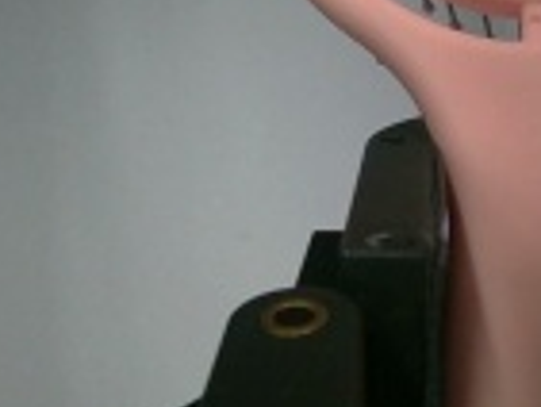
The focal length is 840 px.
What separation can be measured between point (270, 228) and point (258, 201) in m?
0.010

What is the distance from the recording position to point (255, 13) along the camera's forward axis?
0.314 meters

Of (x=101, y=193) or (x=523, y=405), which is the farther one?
(x=101, y=193)

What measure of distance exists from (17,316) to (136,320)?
3.5cm

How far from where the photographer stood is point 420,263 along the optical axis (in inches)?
2.43

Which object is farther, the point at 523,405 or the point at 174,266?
the point at 174,266

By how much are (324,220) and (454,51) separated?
0.733 ft

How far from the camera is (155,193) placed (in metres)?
0.296

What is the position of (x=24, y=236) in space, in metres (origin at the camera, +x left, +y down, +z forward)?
(0.076, 0.009, 0.291)

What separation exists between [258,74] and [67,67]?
0.214ft

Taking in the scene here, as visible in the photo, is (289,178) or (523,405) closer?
(523,405)

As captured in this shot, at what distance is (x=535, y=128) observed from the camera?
0.073 m

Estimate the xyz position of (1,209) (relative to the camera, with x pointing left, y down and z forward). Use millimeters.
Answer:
(84, 1, 293)

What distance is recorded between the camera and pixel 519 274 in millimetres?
72

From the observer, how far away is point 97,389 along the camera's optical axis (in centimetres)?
28.1

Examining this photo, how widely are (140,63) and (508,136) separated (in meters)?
0.247

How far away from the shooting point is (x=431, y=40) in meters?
0.074

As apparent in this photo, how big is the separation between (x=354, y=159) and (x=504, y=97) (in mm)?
230

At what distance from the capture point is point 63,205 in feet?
0.966

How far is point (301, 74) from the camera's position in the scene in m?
0.309

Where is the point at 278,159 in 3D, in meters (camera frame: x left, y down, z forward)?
(-0.004, -0.016, 0.301)
